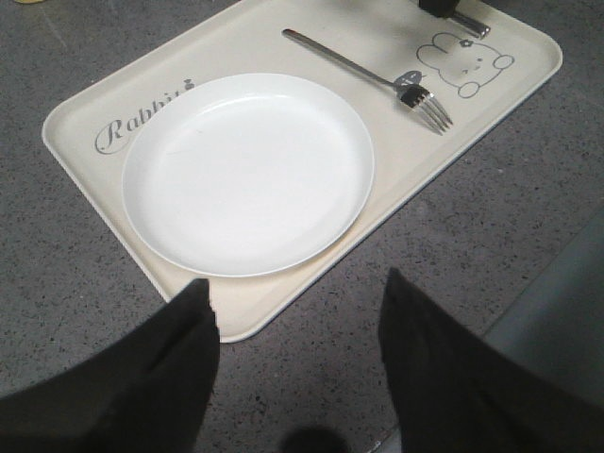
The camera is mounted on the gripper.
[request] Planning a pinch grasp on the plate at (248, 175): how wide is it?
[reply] Approximately 18.3 cm.
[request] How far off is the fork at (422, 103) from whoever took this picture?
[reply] It's roughly 36.5 cm from the lens.
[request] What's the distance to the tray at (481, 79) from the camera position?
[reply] Roughly 39.3 cm.
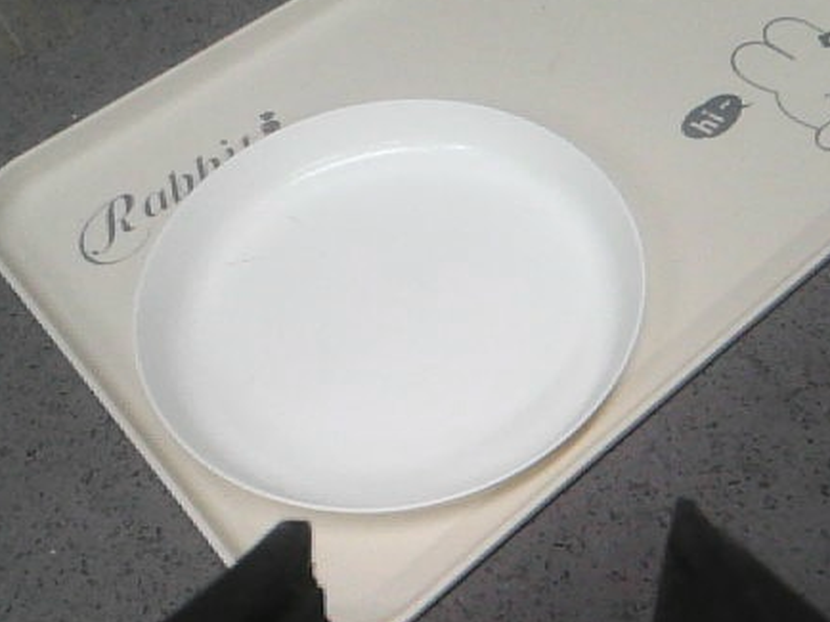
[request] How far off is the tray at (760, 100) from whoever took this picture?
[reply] It's roughly 40.0 cm from the lens.
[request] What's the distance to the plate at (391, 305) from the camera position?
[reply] Roughly 35.4 cm.
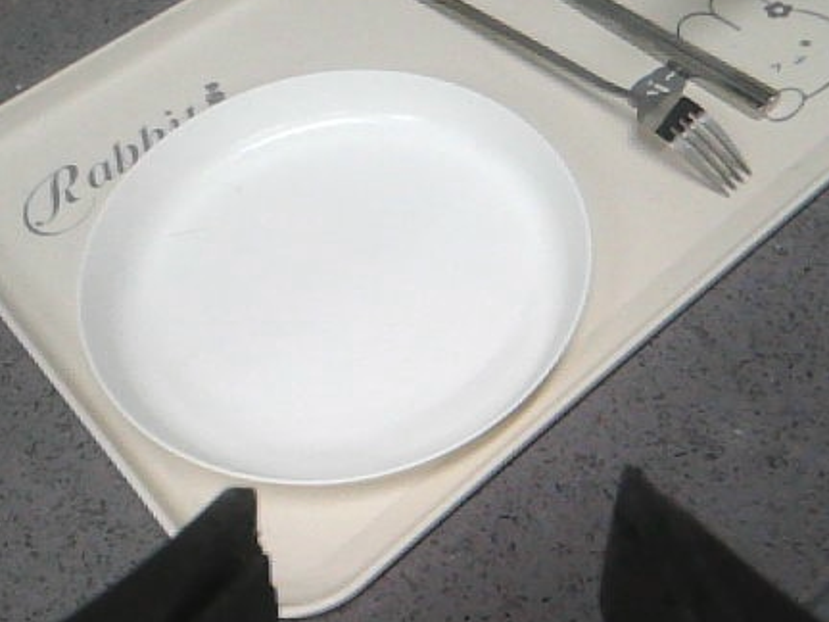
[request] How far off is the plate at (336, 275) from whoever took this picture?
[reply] It's roughly 35.4 cm from the lens.
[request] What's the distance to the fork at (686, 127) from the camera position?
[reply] Roughly 36.6 cm.
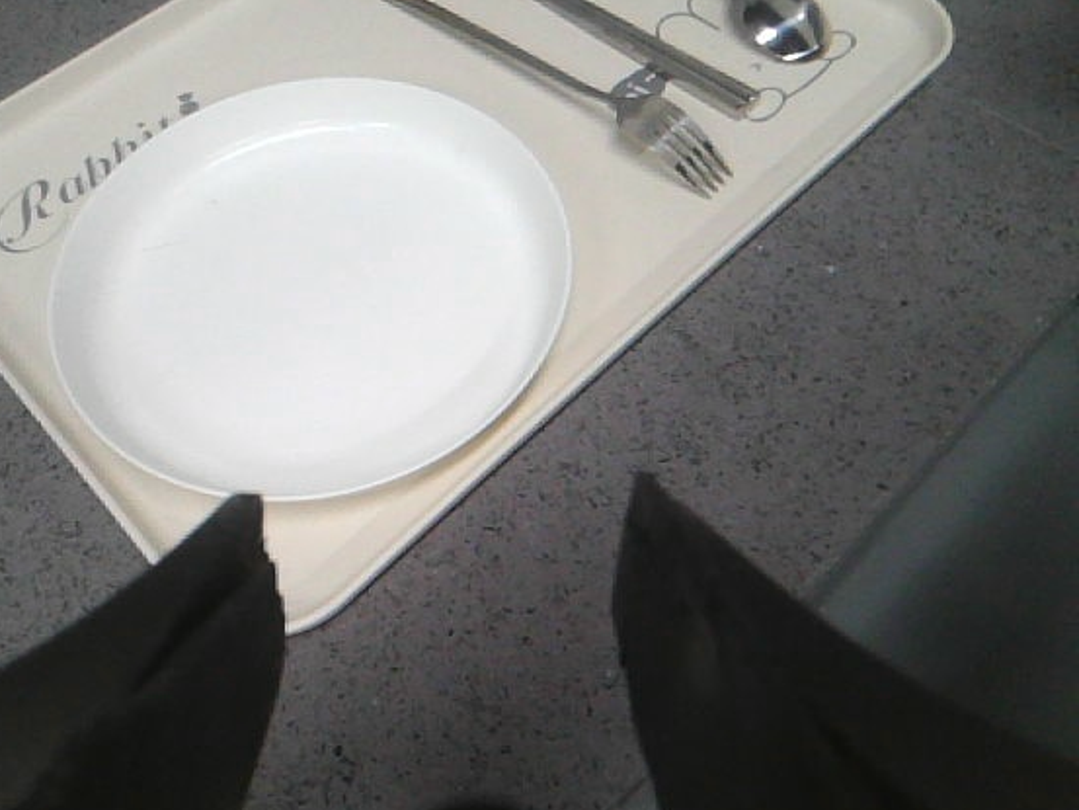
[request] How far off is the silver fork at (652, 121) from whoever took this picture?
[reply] It's roughly 37.0 cm from the lens.
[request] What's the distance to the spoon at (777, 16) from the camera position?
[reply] Roughly 40.8 cm.
